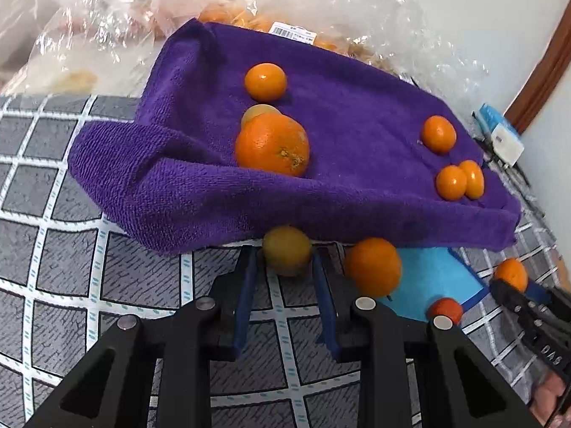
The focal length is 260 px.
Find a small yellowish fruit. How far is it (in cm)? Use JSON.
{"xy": [287, 250], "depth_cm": 11.3}
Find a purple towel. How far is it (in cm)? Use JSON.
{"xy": [352, 191], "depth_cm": 12.2}
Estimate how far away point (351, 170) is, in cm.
18.4
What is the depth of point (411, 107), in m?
0.297
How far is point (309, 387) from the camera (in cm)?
9.0
